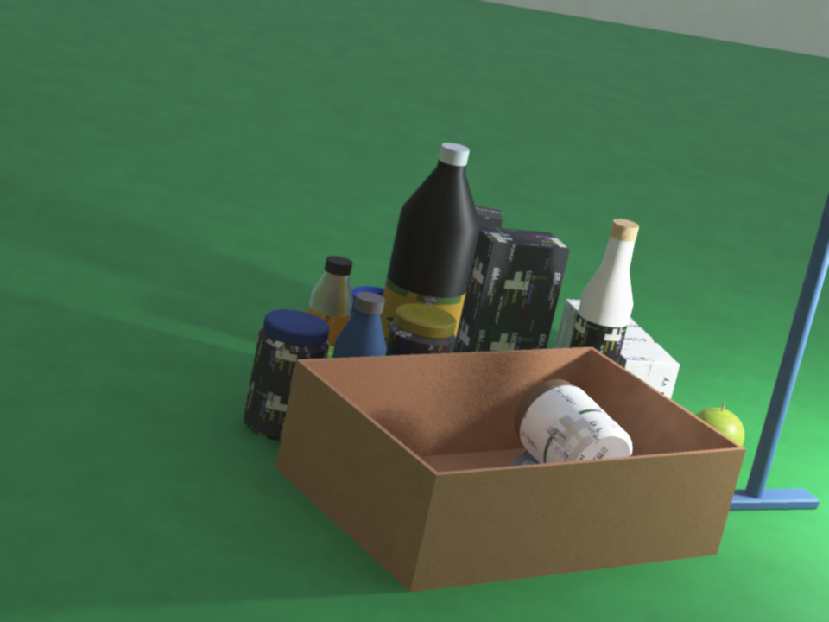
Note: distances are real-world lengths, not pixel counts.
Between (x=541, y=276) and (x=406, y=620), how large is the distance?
0.67 m

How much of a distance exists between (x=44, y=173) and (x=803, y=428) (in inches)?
43.44

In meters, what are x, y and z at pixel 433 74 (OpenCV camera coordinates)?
(0.037, -0.454, 3.910)

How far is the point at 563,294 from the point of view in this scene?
2.79 m

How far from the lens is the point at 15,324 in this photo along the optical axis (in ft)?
7.51

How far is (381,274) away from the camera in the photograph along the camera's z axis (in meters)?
2.72

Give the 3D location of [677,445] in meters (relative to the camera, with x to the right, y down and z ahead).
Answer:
(0.274, 0.140, 2.124)

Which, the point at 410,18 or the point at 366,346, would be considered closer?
the point at 366,346

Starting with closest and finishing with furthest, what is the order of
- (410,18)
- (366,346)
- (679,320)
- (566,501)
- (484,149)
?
1. (566,501)
2. (366,346)
3. (679,320)
4. (484,149)
5. (410,18)

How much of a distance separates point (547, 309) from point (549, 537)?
51.9 cm

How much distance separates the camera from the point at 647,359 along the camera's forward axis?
2400 millimetres

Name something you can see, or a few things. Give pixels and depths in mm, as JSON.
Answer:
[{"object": "box", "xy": [511, 291], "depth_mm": 2386}]

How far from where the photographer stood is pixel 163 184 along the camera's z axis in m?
2.90

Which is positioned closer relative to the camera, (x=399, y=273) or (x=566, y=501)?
(x=566, y=501)

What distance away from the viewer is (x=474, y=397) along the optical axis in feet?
7.12

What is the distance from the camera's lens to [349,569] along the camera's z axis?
6.197 ft

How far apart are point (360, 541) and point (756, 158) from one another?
2.04m

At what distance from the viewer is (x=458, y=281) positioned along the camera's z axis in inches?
86.24
